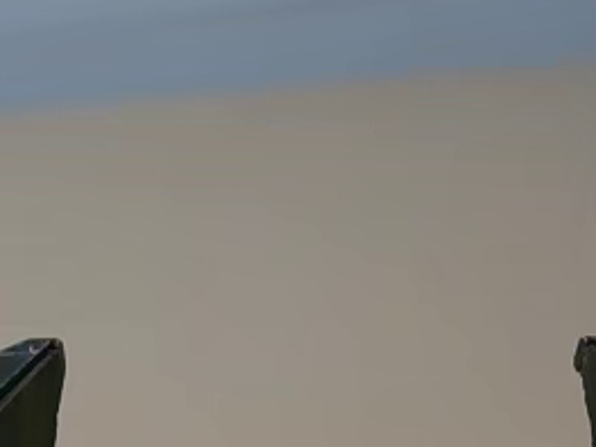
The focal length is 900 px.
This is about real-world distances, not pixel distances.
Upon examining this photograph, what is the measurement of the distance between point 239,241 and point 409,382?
208 mm

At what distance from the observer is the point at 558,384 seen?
1.221 ft

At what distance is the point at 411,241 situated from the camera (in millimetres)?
537

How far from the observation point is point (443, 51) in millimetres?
840

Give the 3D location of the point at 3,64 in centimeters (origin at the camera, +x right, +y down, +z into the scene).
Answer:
(-28.9, -15.5, 88.1)

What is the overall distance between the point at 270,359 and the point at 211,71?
1.637ft

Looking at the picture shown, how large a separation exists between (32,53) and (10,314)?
443mm

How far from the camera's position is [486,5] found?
0.822 m

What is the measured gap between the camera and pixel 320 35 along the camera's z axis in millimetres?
845

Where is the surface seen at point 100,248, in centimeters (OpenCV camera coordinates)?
(-13.0, 1.7, 58.4)

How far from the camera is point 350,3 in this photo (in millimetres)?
832

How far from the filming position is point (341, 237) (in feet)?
1.828

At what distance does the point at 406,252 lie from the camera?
0.523 meters

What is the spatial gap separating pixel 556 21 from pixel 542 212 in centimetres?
31.7

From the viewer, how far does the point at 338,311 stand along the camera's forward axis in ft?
1.504

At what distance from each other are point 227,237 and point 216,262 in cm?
3.9

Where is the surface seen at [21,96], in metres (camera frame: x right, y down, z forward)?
(-0.275, -0.125, 0.891)
